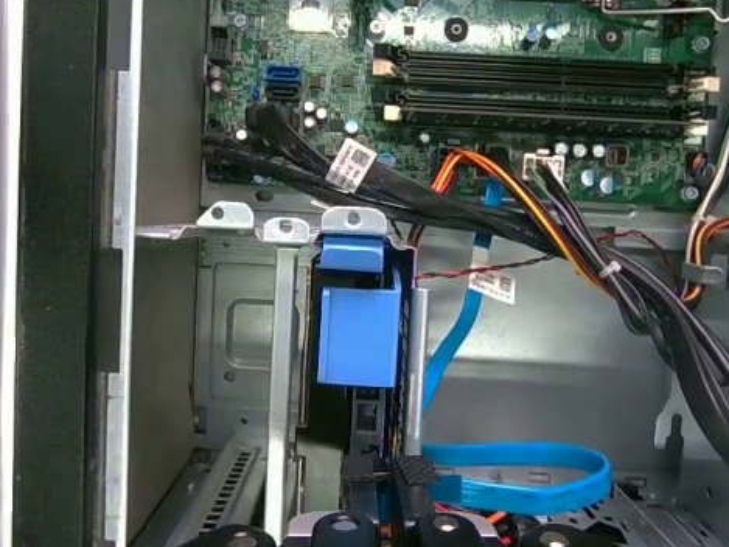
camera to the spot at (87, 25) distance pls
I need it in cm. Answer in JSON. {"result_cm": 14.4}
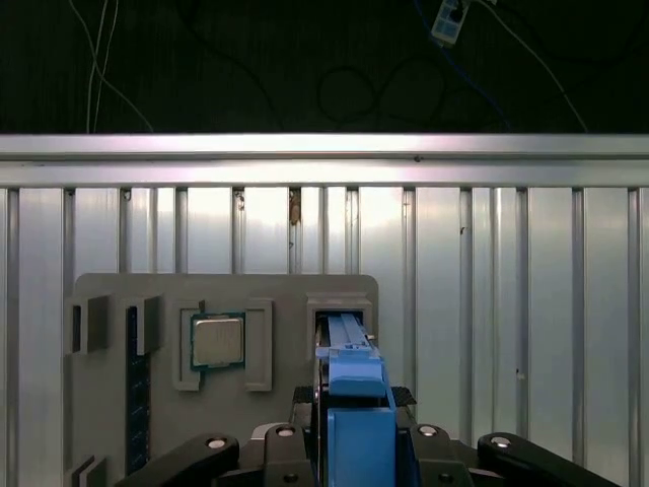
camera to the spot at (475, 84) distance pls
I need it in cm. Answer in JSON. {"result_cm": 111.4}
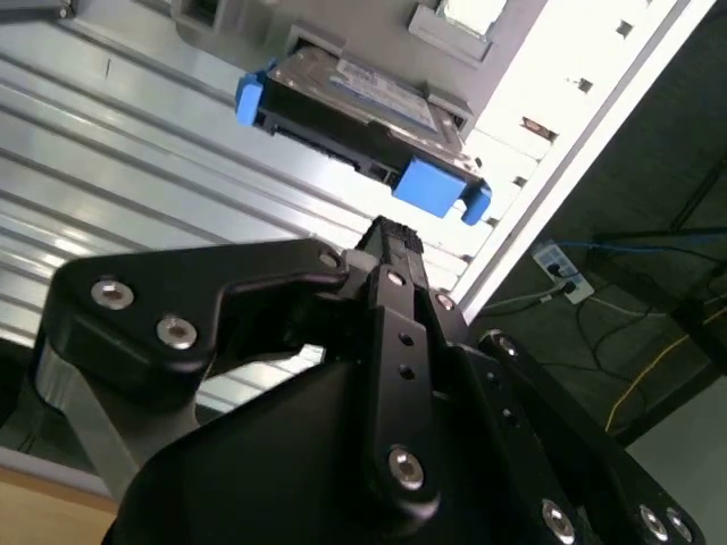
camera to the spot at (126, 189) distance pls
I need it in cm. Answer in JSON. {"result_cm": 37.4}
